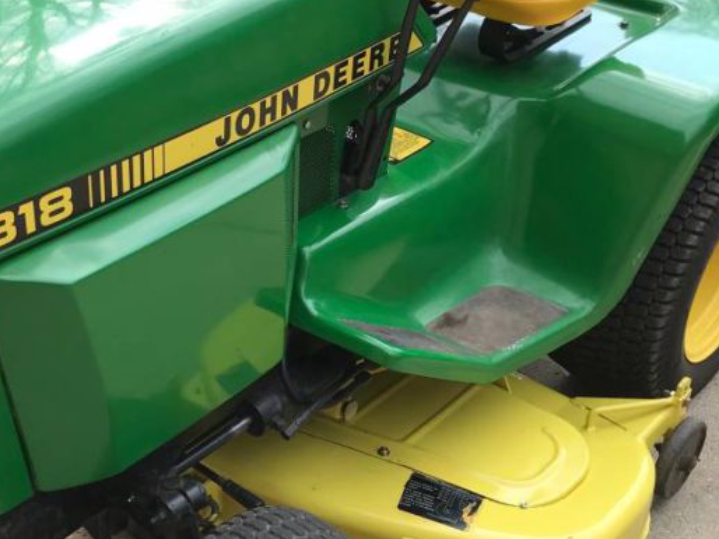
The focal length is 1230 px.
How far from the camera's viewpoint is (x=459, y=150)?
2.27 meters

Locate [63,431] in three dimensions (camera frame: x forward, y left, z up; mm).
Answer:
(1684, 414, -228)

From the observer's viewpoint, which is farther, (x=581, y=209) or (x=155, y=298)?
(x=581, y=209)

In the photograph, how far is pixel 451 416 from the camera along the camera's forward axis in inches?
91.1

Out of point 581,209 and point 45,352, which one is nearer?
point 45,352

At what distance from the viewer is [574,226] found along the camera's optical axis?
7.68 ft

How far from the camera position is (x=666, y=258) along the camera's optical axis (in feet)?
7.96

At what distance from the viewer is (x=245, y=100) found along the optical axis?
5.96 ft

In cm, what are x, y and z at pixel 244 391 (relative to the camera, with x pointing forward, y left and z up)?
(201, 19, -20)

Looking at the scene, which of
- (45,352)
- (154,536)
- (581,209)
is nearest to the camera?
(45,352)

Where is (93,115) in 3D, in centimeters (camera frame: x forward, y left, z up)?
(162, 36, 21)

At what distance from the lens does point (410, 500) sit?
211 cm

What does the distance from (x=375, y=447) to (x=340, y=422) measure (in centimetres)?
9

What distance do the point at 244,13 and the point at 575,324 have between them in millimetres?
858

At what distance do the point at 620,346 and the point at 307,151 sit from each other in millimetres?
849

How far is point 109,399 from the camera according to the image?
1.69 meters

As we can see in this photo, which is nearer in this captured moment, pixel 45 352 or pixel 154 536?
pixel 45 352

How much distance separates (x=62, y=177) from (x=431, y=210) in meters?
0.81

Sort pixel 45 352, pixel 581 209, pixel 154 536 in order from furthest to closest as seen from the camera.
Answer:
1. pixel 581 209
2. pixel 154 536
3. pixel 45 352

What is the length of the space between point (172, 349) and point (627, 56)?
119 centimetres

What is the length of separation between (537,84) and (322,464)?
2.72 ft

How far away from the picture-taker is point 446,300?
226 centimetres

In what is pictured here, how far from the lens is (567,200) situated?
2.35 meters
